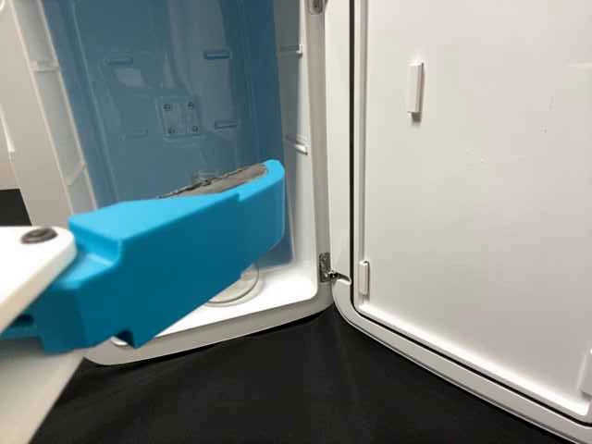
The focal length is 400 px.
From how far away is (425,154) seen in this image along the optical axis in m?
0.30

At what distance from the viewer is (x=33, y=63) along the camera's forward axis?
28.9cm

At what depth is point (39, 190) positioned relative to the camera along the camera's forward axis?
0.31m

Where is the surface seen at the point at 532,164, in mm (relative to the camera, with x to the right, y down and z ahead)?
(146, -36, 248)

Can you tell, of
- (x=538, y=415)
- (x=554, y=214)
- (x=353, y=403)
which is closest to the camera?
(x=554, y=214)

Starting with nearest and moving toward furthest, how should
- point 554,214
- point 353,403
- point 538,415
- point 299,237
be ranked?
point 554,214 → point 538,415 → point 353,403 → point 299,237

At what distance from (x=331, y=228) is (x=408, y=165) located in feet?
0.36

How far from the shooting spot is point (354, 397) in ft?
1.12

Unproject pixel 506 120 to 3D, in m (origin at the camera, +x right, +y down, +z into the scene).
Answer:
(0.132, -0.063, 0.251)

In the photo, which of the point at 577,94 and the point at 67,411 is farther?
the point at 67,411

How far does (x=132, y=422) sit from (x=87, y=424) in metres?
0.04

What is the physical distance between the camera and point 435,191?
0.30 meters

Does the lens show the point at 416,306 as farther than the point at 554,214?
Yes

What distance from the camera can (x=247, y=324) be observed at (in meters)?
0.42

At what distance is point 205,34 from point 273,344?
35.3 centimetres

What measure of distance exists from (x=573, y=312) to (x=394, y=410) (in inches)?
5.98

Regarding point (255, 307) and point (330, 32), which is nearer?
point (330, 32)

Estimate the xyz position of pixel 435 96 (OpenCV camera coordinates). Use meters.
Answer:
(0.098, -0.087, 0.280)

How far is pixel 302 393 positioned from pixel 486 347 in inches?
6.10

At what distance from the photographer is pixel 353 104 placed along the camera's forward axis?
32.9 cm

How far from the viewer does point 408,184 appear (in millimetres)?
317

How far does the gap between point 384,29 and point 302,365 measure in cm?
29.4

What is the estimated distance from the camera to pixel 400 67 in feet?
0.96
